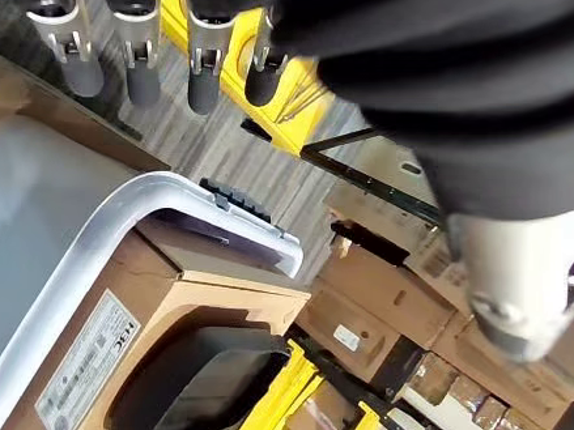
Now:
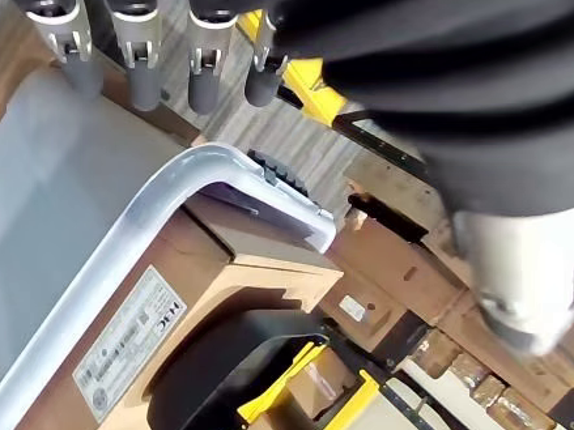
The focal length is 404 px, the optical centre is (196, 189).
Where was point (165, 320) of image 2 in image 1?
[121, 341]
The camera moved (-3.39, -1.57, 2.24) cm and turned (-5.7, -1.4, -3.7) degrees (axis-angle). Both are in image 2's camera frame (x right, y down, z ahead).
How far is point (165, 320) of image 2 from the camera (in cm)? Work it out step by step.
In image 1: (121, 341)
Lens distortion: small
Without the rotation = (121, 341) rotated by (5.7, 1.4, 3.7) degrees = (125, 292)
Disparity in x = 125 - 165 = -40 px
Pixels from centre = 125 - 196 = -71 px
Depth = (focal length * move right - pixels from centre * move ahead) / disparity = (404 * (-3.39) - (-71) * 2.24) / (-40) = (-1369.56 - (-159.04)) / (-40) = -1210.52 / (-40) = 30.3 cm
